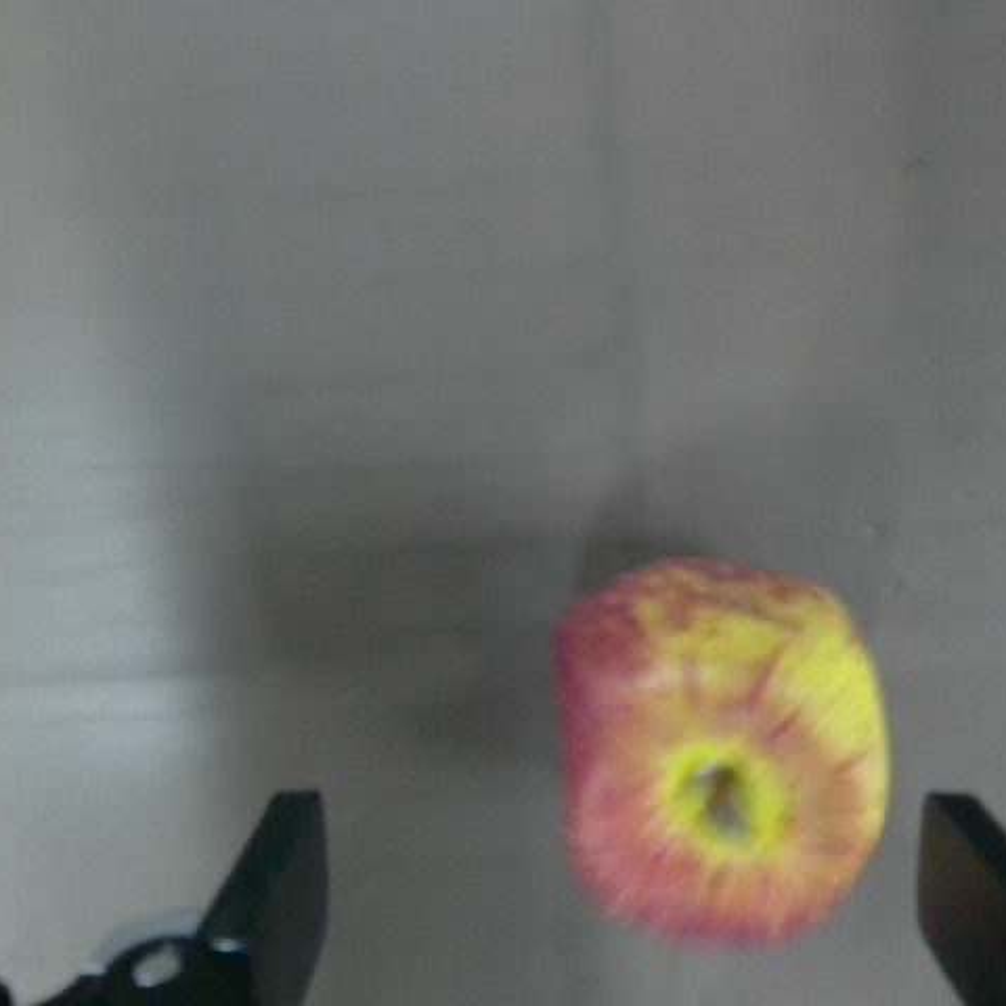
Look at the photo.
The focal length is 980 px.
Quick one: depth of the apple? around 12.8cm
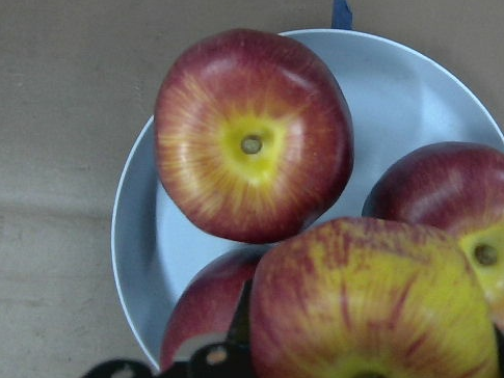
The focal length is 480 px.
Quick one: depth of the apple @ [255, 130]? around 15.6cm
